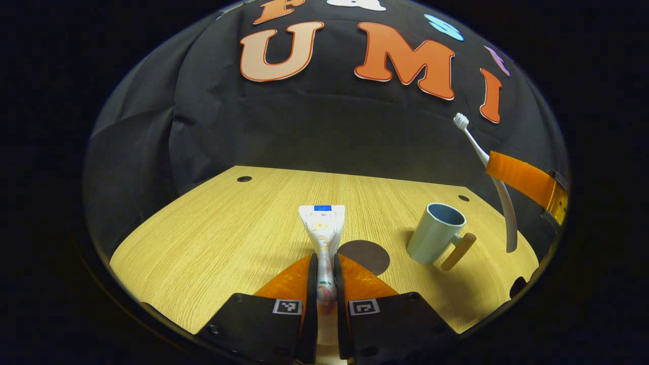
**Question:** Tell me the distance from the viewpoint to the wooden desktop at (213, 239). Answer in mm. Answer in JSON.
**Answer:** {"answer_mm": 216}

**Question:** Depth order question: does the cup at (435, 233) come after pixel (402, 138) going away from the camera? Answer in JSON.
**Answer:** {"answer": false}

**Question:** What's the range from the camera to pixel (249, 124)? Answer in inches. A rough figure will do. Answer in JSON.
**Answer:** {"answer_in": 18}

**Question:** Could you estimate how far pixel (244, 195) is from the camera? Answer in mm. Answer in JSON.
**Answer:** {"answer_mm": 359}

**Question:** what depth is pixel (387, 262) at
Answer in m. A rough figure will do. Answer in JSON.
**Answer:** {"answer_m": 0.21}

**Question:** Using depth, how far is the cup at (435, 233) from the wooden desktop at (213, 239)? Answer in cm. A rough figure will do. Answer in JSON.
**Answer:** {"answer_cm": 34}

